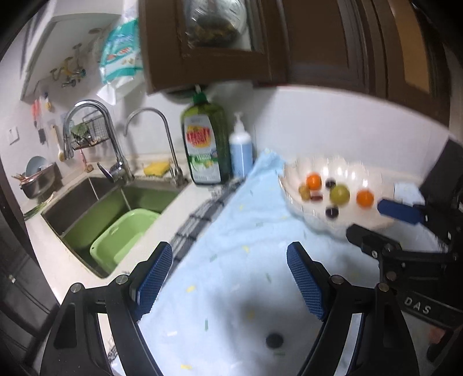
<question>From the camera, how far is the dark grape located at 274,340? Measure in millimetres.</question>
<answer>158 mm</answer>
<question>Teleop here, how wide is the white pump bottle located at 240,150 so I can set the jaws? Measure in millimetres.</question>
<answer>57 mm</answer>
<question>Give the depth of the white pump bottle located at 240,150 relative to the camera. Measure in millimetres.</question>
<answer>443 mm</answer>
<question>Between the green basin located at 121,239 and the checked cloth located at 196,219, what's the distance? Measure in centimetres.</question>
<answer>42.9 cm</answer>
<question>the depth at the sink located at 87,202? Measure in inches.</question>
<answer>30.7 in</answer>
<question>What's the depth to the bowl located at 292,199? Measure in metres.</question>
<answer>0.292 m</answer>
